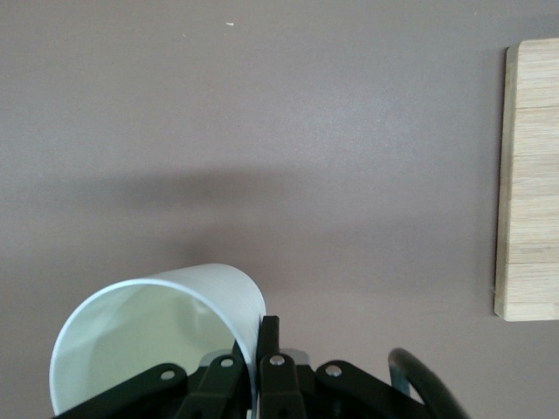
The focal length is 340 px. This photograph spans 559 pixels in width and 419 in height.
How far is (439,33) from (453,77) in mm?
37

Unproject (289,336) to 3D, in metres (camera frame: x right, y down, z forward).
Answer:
(0.008, 0.119, 0.319)

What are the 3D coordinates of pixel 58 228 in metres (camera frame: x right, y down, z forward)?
(-0.202, 0.016, 0.305)

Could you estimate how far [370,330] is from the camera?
1.040ft

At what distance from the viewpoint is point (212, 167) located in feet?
0.97

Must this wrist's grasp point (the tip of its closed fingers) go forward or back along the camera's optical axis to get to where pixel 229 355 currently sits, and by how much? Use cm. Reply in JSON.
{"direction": "back", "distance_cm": 4.3}

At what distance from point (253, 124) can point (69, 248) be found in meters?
0.20

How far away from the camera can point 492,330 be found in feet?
1.04

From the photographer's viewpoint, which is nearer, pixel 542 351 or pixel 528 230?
pixel 528 230

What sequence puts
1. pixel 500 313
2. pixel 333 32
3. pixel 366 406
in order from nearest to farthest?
1. pixel 366 406
2. pixel 333 32
3. pixel 500 313

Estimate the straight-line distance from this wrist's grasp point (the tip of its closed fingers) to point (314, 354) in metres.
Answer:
0.18

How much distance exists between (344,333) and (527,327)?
0.565ft

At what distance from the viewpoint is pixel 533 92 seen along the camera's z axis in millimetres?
269

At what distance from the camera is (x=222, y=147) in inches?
11.51

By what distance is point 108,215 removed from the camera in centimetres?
30.2

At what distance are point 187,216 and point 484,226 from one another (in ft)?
0.87

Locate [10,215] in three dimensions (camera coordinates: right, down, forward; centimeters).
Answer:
(-24.5, 0.4, 30.3)

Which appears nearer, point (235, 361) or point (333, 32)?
point (235, 361)

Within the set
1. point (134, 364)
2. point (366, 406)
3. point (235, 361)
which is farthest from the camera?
point (134, 364)

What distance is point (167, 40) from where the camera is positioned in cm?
27.9

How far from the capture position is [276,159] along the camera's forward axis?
0.29 metres

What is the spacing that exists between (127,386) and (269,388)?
4.5cm

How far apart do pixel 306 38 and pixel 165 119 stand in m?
0.14

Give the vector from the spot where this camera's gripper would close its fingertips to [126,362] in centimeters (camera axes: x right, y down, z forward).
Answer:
(-6.5, 1.4, -0.1)

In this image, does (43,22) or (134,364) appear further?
(43,22)

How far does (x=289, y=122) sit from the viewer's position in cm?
28.8

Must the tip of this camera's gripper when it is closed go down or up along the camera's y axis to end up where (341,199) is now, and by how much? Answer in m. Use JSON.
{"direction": "up", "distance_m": 0.070}
